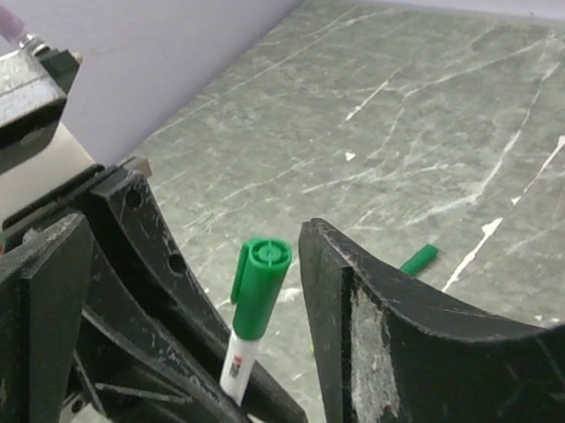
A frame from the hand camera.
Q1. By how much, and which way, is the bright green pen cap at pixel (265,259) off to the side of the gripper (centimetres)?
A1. right by 1.9 cm

